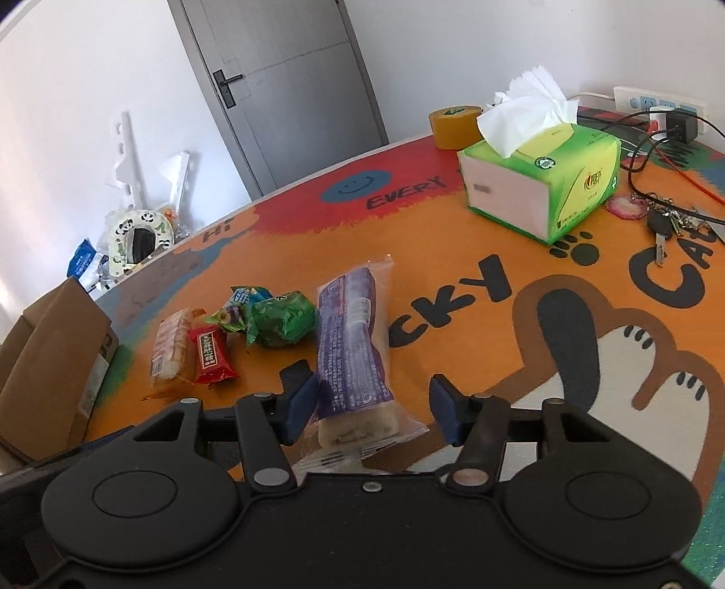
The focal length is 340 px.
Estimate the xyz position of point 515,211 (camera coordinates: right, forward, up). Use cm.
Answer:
(11.1, 24.1, 6.7)

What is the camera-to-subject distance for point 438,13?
78.9cm

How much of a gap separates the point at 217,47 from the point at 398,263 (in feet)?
5.90

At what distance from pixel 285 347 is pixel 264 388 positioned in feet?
0.11

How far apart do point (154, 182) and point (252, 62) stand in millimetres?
834

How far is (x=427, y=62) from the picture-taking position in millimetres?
1031

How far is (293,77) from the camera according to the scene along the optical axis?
1.49 m

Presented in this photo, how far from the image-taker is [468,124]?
41.1 cm

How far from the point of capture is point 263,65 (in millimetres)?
1401

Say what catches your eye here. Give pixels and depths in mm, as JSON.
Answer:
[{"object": "purple bar", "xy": [350, 348], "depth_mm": 148}]

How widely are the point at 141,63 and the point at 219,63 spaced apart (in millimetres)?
452

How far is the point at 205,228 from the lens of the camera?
1.629 feet

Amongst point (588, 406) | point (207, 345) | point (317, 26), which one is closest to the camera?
point (588, 406)

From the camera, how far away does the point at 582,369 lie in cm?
15.3

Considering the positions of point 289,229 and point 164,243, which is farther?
point 164,243

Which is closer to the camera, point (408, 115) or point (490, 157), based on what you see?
point (490, 157)

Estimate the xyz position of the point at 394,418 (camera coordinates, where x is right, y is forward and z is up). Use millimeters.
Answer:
(9, 129, -48)

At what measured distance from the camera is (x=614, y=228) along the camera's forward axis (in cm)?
22.4
